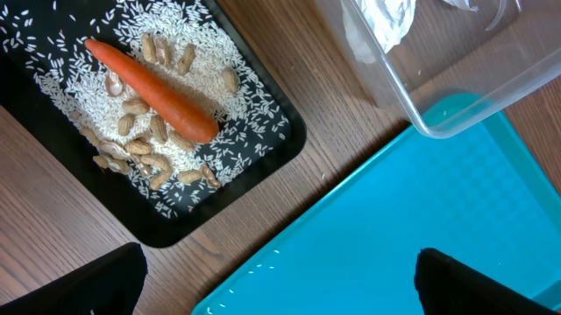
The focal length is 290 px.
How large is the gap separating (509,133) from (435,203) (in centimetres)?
10.1

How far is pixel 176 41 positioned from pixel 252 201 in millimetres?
170

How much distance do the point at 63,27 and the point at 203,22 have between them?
12.2cm

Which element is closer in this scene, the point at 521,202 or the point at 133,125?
the point at 133,125

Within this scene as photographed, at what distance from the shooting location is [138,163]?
27.5cm

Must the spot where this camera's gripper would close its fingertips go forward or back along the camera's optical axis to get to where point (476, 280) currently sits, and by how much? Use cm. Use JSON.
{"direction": "back", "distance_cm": 2.5}

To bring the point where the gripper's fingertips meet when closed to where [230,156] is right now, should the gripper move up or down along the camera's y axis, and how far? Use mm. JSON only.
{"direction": "up", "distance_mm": 36}

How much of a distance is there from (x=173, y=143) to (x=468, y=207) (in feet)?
1.06

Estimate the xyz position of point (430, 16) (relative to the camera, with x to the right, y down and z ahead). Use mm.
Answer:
(141, -134, 266)

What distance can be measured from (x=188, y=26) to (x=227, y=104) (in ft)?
0.25

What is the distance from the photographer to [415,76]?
278mm

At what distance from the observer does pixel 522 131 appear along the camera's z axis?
0.30 meters

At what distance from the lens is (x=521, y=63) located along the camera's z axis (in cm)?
28.2

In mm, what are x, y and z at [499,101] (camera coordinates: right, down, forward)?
(147, -39, 191)

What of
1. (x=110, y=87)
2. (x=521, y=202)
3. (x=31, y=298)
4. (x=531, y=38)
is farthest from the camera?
(x=521, y=202)

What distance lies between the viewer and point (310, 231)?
12.24 inches

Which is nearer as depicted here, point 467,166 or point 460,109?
point 460,109

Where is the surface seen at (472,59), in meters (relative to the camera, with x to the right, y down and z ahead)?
(0.189, -0.098, 0.279)

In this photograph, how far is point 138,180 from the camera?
11.19 inches

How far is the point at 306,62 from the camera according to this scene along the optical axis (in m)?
0.27

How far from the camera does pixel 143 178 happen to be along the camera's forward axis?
283 mm

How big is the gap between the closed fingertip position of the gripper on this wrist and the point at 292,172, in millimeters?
202

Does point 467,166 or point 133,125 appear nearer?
point 133,125

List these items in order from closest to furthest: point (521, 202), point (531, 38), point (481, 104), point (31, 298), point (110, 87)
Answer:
point (31, 298) < point (481, 104) < point (110, 87) < point (531, 38) < point (521, 202)

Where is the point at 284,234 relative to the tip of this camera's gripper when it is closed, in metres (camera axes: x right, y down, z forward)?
(0.004, 0.048, 0.210)

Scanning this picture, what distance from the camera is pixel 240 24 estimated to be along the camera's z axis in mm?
259

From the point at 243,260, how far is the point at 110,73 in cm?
23.0
